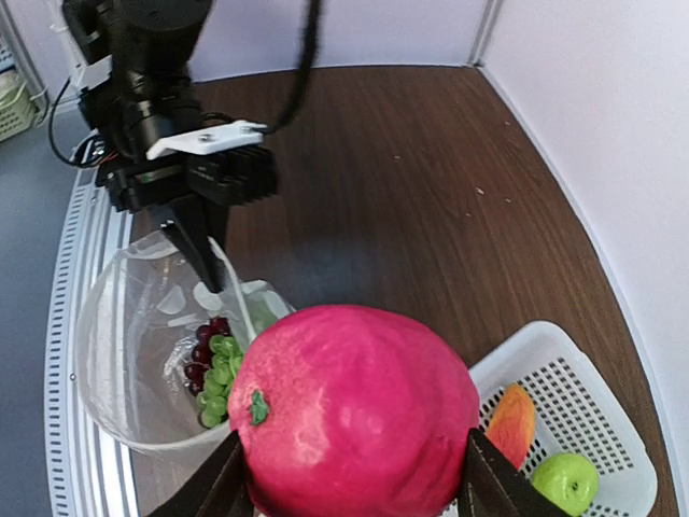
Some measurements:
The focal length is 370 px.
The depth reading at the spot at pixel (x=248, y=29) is 587 millimetres.
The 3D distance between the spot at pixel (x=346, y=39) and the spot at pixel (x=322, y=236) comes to 484 millimetres.
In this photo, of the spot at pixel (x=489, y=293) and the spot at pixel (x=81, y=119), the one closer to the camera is the spot at pixel (x=489, y=293).
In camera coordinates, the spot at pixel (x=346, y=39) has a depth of 684 millimetres.
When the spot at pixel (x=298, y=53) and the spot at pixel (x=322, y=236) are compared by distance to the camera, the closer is the spot at pixel (x=322, y=236).
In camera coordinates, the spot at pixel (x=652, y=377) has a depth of 411 millimetres.
